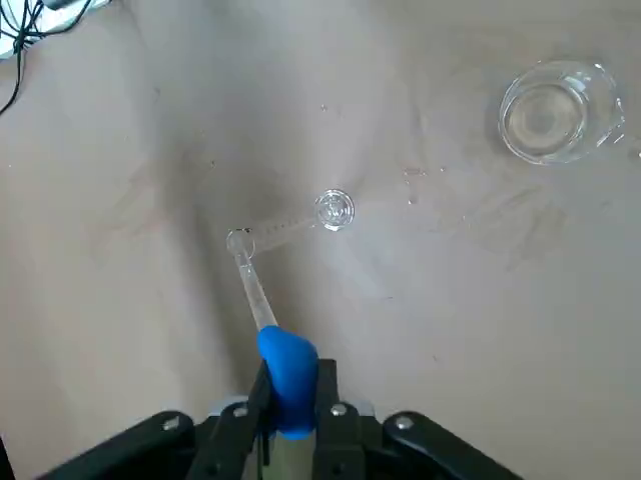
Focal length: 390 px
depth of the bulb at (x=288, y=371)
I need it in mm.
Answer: Approximately 132 mm.
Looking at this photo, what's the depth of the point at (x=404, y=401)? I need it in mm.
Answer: The camera is 588 mm from the point at (x=404, y=401).
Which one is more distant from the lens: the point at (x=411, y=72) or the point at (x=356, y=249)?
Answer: The farther one is the point at (x=356, y=249).
